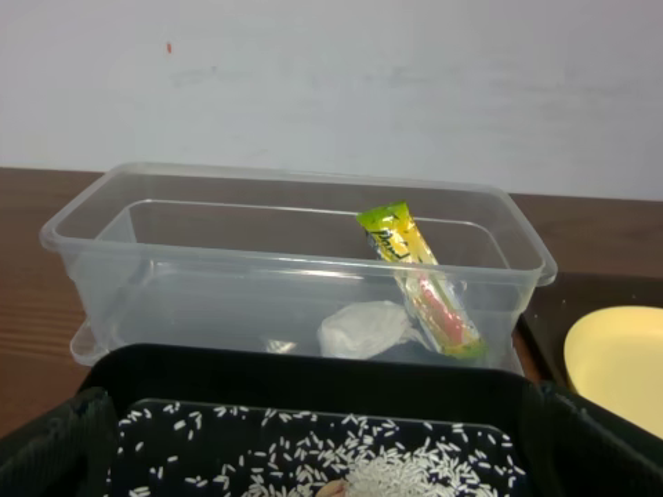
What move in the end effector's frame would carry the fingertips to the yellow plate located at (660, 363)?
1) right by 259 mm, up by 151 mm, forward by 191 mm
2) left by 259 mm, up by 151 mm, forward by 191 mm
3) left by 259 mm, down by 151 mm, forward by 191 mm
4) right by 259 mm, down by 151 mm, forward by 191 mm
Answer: 4)
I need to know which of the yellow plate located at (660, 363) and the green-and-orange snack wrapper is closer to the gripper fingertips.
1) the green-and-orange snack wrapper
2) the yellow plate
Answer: 1)
